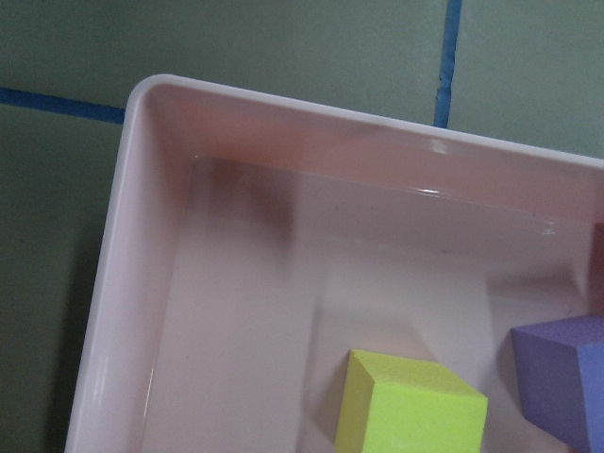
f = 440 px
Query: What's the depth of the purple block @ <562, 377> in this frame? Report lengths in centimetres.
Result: 25.2 cm
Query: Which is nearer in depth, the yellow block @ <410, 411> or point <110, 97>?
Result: the yellow block @ <410, 411>
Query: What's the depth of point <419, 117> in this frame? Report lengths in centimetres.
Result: 29.7 cm
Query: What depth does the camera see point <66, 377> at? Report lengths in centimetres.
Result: 26.8 cm
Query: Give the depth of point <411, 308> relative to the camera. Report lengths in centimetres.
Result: 28.9 cm
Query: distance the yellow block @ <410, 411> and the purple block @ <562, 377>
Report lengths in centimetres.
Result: 9.9 cm
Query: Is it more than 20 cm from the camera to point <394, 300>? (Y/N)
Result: Y
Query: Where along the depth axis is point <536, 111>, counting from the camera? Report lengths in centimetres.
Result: 30.6 cm
